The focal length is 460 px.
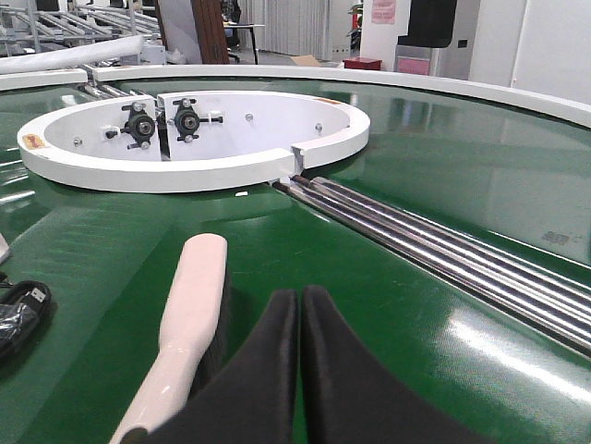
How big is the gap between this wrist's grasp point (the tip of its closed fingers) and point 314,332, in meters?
0.03

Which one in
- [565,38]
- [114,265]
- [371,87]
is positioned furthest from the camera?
[565,38]

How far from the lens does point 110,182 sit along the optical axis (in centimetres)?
62.2

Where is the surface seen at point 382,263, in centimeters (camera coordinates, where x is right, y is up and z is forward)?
(8.9, -5.9, 47.2)

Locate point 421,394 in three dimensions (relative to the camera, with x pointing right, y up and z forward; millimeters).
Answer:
(85, -129, 314)

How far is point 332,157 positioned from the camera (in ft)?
2.44

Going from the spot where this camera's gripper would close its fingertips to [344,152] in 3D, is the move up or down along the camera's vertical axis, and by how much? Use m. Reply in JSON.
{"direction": "up", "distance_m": 0.121}

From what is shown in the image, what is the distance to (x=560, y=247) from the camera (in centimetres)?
51.6

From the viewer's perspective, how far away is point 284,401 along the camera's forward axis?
0.229 ft

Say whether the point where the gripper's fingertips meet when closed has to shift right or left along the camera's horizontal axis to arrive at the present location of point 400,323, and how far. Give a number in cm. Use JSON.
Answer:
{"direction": "right", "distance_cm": 8.7}

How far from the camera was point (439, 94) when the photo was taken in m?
1.38

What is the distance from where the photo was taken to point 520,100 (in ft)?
3.95

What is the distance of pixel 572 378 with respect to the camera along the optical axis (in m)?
0.33

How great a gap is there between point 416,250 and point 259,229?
0.593 ft

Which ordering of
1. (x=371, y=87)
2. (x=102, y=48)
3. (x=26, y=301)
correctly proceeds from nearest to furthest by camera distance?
(x=26, y=301) → (x=371, y=87) → (x=102, y=48)

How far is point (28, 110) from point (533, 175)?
1.10 m

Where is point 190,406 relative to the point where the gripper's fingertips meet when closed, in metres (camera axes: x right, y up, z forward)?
(-0.016, 0.001, -0.053)

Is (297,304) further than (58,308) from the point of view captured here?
No

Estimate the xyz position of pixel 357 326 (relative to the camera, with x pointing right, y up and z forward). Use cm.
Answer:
(5.1, -10.0, 38.1)

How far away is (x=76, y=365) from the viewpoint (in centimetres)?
33.8

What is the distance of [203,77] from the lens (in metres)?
1.64

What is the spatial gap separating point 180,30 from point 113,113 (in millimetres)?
1307

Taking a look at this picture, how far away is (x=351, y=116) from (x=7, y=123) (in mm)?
724

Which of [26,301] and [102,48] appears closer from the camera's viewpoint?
[26,301]

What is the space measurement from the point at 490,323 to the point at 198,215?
1.152 feet

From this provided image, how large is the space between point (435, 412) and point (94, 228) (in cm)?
53.9

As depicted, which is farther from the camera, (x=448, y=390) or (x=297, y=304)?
(x=448, y=390)
